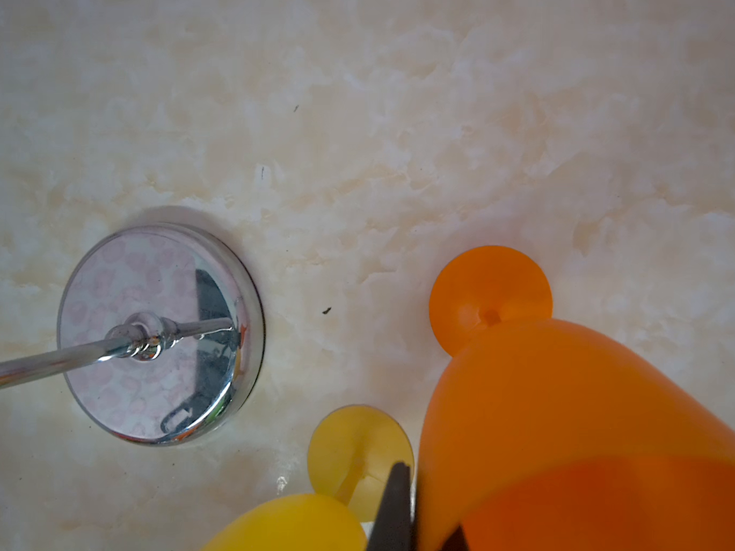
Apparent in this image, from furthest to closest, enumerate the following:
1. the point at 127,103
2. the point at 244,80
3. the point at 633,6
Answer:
the point at 127,103 > the point at 244,80 > the point at 633,6

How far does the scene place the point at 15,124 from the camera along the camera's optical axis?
31.6cm

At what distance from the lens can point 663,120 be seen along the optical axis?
0.204 m

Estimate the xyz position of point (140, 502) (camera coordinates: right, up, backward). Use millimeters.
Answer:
(-167, -160, -292)

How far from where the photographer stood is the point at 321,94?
258mm

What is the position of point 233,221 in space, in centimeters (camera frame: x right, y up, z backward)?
(-9.3, 3.6, -27.3)

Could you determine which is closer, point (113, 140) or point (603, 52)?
point (603, 52)

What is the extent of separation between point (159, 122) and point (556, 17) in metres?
0.285

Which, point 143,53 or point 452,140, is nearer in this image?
point 452,140

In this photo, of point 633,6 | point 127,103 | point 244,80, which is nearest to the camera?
point 633,6

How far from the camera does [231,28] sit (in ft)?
0.898

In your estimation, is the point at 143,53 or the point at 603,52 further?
the point at 143,53

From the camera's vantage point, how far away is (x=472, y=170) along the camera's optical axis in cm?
23.3

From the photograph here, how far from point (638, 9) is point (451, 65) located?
0.394 ft

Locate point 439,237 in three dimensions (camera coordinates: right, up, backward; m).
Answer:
(0.050, 0.023, -0.238)

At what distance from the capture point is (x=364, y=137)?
25.0 cm

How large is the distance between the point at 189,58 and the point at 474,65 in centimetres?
20.5

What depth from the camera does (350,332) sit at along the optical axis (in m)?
0.253

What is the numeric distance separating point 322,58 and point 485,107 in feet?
0.383

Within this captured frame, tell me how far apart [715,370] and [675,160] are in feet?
0.411

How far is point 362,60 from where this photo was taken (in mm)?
251

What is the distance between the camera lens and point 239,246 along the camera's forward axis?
0.892 feet

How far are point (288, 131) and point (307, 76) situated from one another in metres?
0.038
